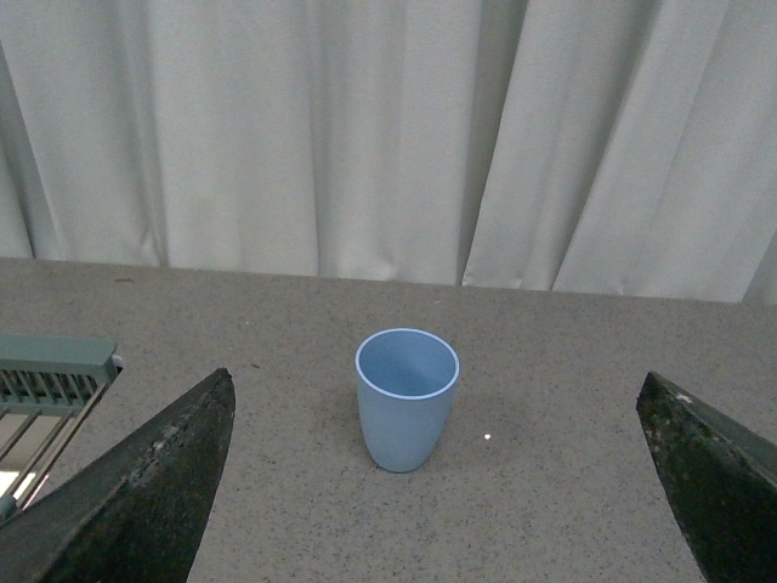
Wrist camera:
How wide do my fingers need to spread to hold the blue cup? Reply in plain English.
It's about 7.0 cm across.
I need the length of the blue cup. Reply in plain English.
close to 11.8 cm
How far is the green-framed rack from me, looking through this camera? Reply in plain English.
It's about 47.6 cm away.
